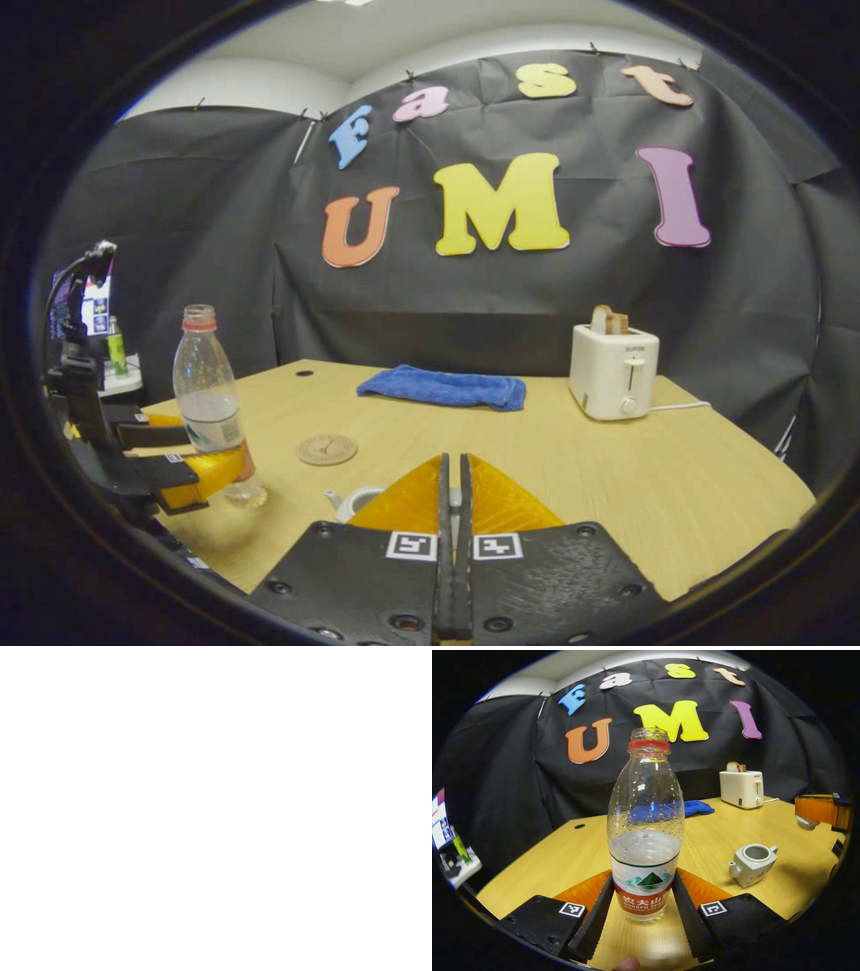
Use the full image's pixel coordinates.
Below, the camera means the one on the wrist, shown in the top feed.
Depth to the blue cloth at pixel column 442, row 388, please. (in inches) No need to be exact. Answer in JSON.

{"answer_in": 23}

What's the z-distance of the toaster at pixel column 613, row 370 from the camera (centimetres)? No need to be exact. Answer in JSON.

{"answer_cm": 37}

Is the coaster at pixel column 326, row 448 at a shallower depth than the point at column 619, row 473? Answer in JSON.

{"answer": false}

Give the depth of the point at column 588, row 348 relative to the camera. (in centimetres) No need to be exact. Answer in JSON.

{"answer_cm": 44}

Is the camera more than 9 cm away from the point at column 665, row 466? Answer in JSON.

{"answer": true}

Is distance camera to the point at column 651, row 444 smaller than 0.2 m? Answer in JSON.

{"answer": false}

